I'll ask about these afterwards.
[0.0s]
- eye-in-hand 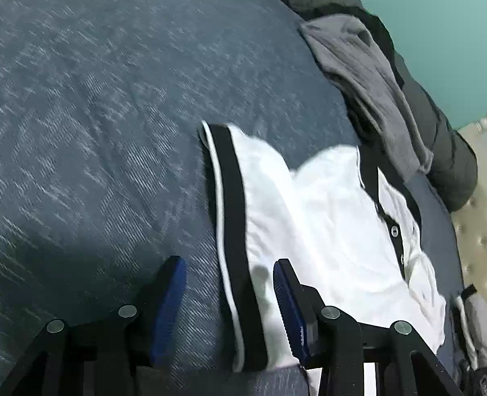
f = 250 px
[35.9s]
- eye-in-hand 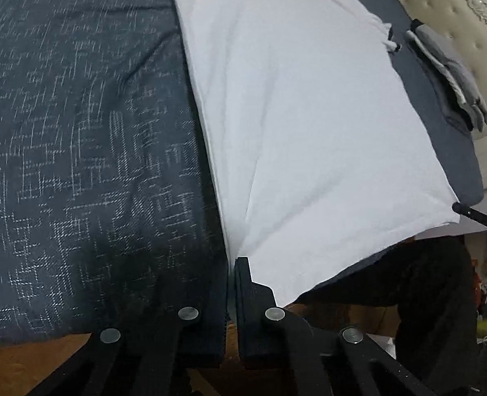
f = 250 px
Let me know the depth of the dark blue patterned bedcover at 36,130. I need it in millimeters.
123 mm
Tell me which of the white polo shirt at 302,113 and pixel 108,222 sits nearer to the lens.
pixel 108,222
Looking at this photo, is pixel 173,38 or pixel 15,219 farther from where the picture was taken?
pixel 173,38
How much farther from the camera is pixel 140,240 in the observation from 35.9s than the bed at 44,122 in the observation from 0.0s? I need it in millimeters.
52 mm
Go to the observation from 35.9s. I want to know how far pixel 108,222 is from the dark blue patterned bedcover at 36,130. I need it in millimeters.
84 mm
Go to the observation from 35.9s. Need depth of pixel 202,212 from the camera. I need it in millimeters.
167 mm
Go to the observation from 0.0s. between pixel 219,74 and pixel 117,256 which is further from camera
pixel 219,74
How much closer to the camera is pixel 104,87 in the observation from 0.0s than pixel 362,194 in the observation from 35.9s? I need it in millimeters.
119 mm
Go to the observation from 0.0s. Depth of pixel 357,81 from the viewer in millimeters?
430 mm
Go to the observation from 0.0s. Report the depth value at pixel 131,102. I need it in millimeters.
133 mm
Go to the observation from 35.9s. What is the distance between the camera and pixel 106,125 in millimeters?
149 mm
